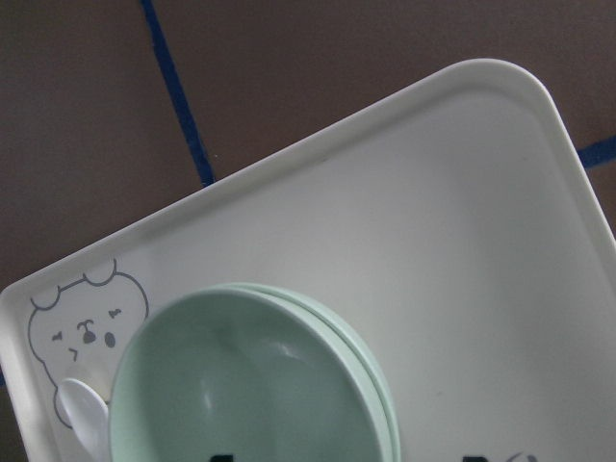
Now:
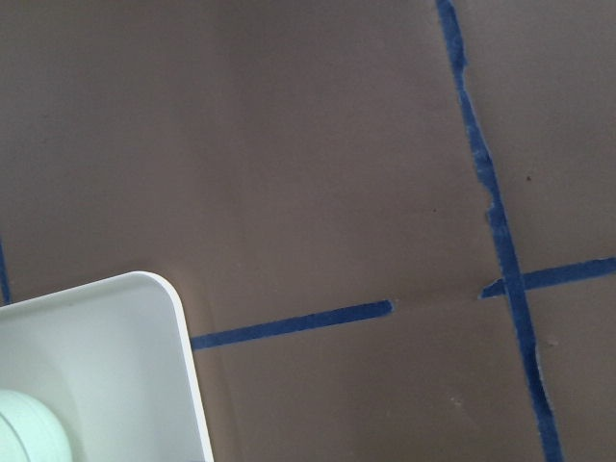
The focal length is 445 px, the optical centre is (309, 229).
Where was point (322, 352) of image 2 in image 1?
out of view
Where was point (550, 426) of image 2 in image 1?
out of view
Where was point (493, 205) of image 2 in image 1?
out of view
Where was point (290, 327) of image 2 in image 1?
out of view
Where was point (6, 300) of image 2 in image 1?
[206, 185]
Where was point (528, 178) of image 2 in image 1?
out of view
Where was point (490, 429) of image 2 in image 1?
out of view
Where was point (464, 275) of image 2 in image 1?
out of view
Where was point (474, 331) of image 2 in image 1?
out of view
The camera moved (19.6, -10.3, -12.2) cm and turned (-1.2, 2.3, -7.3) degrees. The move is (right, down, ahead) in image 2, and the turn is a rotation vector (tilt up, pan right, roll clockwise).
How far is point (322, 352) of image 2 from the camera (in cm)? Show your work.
In image 1: out of view, so can't triangulate
Depth by eye ≈ 29.7 cm
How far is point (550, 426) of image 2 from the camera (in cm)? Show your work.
In image 1: out of view, so can't triangulate
Depth by eye ≈ 25.5 cm
